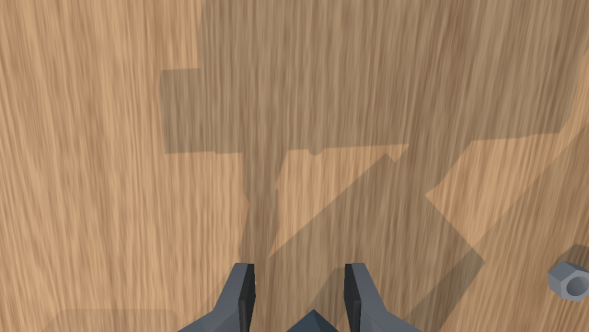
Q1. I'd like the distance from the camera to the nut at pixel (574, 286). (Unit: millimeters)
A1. 133

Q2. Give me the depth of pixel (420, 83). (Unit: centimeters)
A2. 11.5

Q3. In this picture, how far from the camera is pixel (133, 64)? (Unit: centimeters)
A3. 11.1

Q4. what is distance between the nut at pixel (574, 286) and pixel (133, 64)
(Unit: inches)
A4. 7.4

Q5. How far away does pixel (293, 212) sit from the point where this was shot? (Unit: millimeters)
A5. 125

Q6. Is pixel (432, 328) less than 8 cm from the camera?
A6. no

